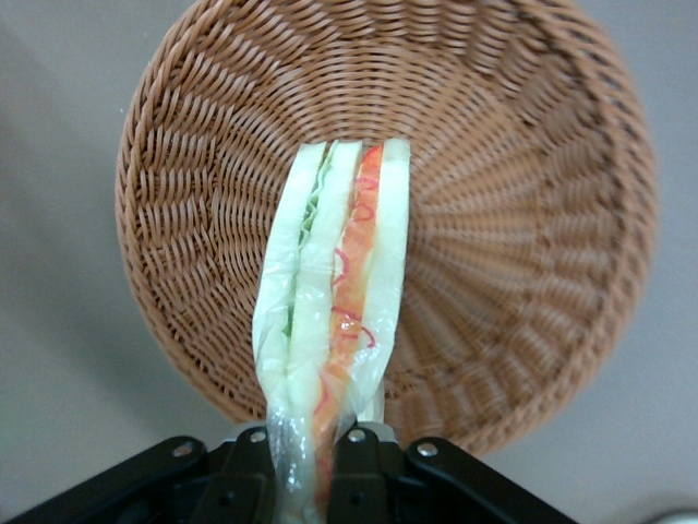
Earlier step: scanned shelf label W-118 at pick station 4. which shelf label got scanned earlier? W-118
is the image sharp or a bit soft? It's a bit soft and hazy, though the main shapes are still clear.
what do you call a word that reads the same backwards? A palindrome
From the camera, how far is the basket at pixel <546, 217> (centimeters)? A rough figure will do. 25 cm
please estimate depth for the point at <168, 412>
Use centimeters. A rough figure will do. 35 cm
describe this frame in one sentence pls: A black gripper holds a plastic-wrapped sandwich over a round brown woven basket on a plain grey surface.
Is the sandwich at pixel <334, 328> less than 18 cm from the camera? (yes/no) yes
Please compare the point at <613, 97> and the point at <468, 326> and say which is nearer to the camera. the point at <613, 97>
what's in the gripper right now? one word Sandwich
